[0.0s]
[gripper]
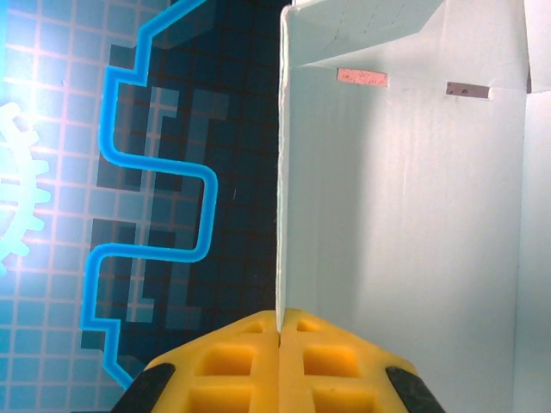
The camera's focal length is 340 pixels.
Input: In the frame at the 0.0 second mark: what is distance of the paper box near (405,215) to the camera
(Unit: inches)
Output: 4.9 inches
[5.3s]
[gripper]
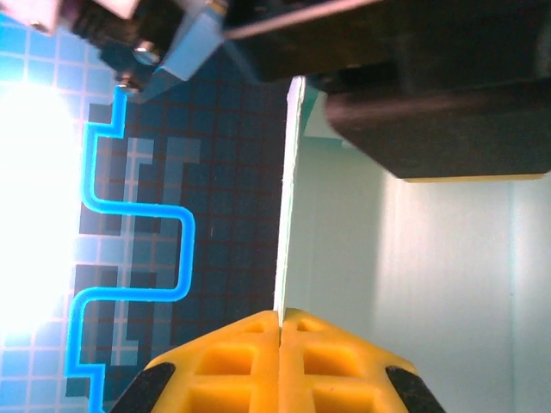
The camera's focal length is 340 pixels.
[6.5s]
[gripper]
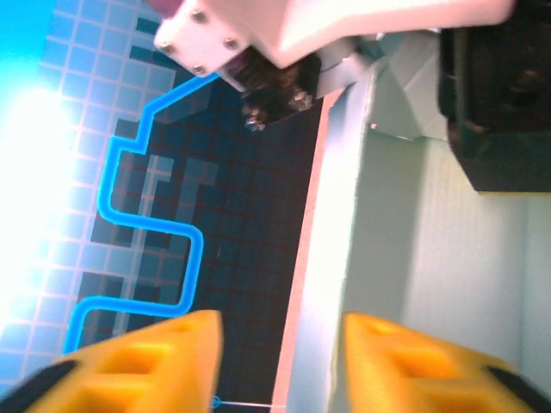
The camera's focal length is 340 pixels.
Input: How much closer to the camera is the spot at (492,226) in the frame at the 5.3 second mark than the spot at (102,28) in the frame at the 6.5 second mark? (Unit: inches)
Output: 13.5 inches
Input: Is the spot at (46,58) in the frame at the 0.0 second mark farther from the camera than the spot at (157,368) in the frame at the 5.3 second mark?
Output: Yes
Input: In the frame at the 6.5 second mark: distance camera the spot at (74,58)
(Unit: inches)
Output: 18.1 inches
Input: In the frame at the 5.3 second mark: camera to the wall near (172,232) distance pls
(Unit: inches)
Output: 18.3 inches
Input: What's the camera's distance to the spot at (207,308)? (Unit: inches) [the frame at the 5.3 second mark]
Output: 18.6 inches
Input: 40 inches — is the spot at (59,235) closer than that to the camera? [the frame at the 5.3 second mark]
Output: Yes
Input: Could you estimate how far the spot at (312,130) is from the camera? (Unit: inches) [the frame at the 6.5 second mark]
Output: 20.9 inches
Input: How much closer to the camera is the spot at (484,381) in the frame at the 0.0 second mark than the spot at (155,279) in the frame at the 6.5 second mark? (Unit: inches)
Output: 13.0 inches
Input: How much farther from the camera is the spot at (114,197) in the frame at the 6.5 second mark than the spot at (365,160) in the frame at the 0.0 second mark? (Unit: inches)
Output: 13.5 inches
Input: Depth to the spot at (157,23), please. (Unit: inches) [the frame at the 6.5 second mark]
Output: 19.1 inches
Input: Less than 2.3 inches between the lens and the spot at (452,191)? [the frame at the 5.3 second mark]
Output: No
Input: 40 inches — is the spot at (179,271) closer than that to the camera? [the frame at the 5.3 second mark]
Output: Yes
